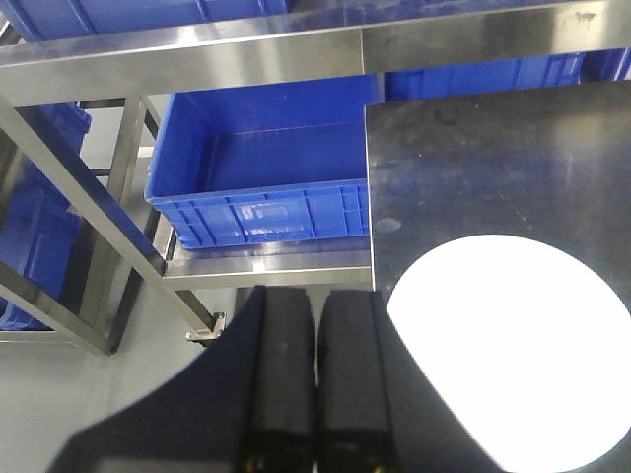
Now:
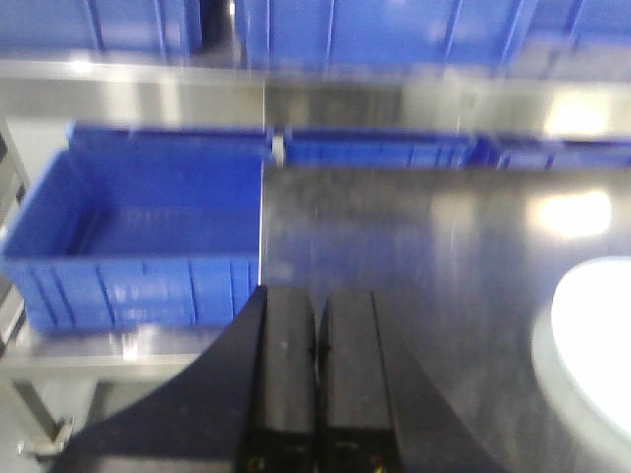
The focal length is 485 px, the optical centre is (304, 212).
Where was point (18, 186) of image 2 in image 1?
[144, 112]
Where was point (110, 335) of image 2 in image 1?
[245, 250]
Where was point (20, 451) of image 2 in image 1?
[187, 338]
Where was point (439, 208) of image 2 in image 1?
[551, 138]
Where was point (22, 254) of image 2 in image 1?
[166, 193]
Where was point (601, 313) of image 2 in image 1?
out of view
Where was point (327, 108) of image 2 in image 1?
[427, 46]
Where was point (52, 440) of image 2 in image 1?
[211, 331]
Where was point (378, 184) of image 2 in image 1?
[484, 117]
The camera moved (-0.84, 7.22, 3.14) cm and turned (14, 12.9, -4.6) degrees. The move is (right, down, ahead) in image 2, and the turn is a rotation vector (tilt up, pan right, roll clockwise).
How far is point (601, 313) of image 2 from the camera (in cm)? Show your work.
In image 1: out of view, so can't triangulate
Depth by eye ~ 40.2 cm
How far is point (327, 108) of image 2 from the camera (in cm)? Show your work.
In image 1: (427, 46)
Lens distortion: small
Corrected for the turn = (427, 46) rotated by (-14, -12.9, 4.6) degrees = (319, 179)
Disparity in y = 179 - 108 = 71 px
Pixels from centre = 179 - 212 = -33 px
Depth = (focal length * move down - pixels from centre * move ahead) / disparity = (485 * 7.22 - (-33) * 3.14) / 71 = (3501.7 - (-103.62)) / 71 = 3605.32 / 71 = 50.8 cm
